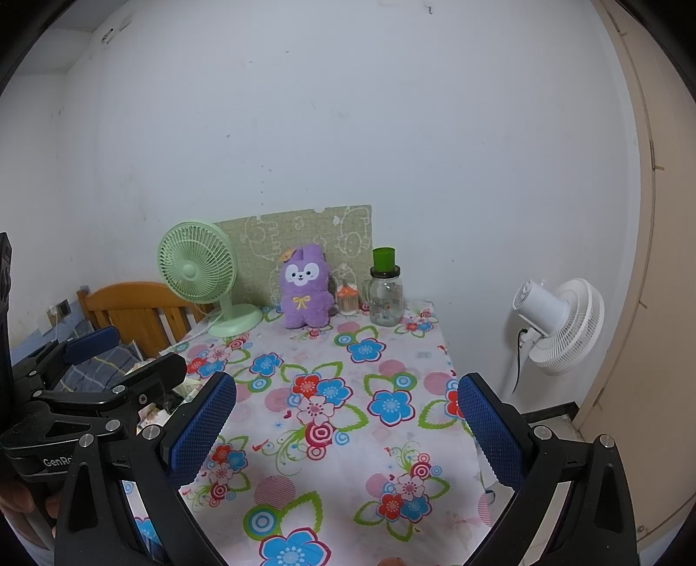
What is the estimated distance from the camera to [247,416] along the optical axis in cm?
42.2

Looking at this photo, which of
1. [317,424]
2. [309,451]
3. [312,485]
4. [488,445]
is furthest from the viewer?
[317,424]

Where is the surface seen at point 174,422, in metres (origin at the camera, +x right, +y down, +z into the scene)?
(-0.056, 0.040, 0.067)

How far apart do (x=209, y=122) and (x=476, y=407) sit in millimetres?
893

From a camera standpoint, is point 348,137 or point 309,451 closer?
point 309,451

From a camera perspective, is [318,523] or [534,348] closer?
[318,523]

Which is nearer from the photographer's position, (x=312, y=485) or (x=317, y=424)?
(x=312, y=485)

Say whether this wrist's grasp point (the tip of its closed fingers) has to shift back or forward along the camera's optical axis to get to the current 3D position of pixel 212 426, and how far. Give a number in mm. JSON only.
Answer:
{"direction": "back", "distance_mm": 50}

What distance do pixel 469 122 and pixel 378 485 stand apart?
0.811m

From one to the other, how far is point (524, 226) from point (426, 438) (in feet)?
2.145

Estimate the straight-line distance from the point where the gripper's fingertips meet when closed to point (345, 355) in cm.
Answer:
45.2

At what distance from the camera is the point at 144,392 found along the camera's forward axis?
93 millimetres

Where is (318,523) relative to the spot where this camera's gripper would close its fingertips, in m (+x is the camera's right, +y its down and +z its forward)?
(-0.036, 0.242, 0.114)

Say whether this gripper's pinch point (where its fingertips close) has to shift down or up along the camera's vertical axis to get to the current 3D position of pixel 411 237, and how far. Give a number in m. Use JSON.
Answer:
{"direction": "up", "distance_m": 0.203}

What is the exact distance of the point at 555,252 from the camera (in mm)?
656

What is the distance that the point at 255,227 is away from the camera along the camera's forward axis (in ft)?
2.422

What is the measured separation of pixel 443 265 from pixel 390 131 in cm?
40.0

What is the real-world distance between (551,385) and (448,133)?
3.622ft

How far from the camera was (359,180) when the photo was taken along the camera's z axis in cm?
65.8

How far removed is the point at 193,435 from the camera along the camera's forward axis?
0.067 m

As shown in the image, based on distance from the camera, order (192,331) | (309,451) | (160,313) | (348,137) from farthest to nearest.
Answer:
(160,313), (192,331), (348,137), (309,451)

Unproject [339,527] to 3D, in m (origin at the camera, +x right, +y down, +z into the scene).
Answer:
(-0.008, 0.278, 0.237)

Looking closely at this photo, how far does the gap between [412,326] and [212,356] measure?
50.7 cm

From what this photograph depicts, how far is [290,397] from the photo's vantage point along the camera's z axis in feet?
1.524

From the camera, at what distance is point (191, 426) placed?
6.7 cm

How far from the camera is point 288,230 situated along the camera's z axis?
73.5 centimetres

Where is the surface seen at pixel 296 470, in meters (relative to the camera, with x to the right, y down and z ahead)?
(-0.072, 0.246, 0.321)
